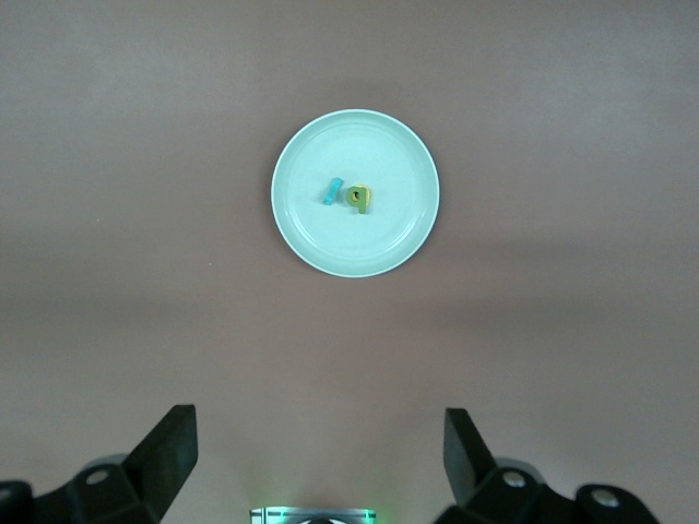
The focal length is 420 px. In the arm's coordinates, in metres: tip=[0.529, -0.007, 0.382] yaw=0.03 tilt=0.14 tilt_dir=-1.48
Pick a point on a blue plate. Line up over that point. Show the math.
Blue plate: at (357, 146)
Where the gripper would land: (337, 235)
Gap right in the picture ≈ 0.025 m
Gap up in the picture ≈ 0.107 m
Picture right, in the arm's axes = (cos(yaw), sin(yaw)) = (cos(0.03), sin(0.03)) = (1.000, 0.030)
Picture up, in the arm's axes = (-sin(yaw), cos(yaw)) = (-0.030, 1.000)
Move = gap right × picture right + gap up × picture up = 0.025 × (1.000, 0.030) + 0.107 × (-0.030, 1.000) = (0.022, 0.108) m
Goal = tip + move = (0.529, -0.007) + (0.022, 0.108) = (0.551, 0.101) m
Length of the move = √(0.022² + 0.108²) = 0.110 m
Lined up before moving (within 0.02 m)? 0.110 ≥ 0.02, so no
